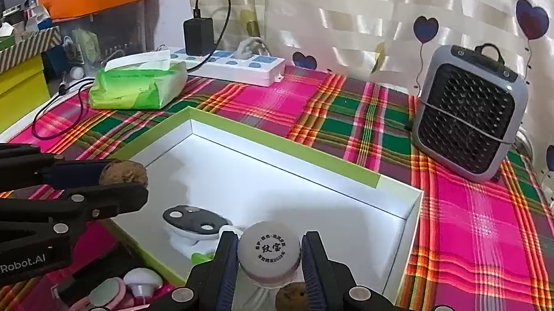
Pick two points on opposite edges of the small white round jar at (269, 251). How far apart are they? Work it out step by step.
Physical size ≈ 2.9 cm
Edges: (269, 221), (269, 288)
Size in pixels = 288 - 221 = 67 px
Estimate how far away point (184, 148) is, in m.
0.290
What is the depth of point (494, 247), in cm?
19.3
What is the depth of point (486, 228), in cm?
21.2
